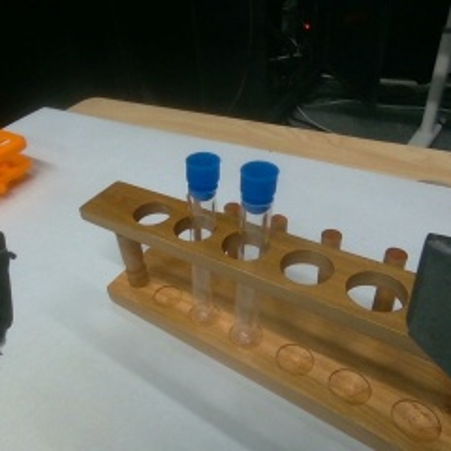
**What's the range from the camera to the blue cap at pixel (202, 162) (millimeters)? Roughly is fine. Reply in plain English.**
Relative to the camera, the blue cap at pixel (202, 162) sits at a depth of 188 mm.

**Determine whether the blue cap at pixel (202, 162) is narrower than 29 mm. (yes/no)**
yes

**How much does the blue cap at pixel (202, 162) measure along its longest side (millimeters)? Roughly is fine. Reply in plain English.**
The true length of the blue cap at pixel (202, 162), not its pixel size, is 22 mm.

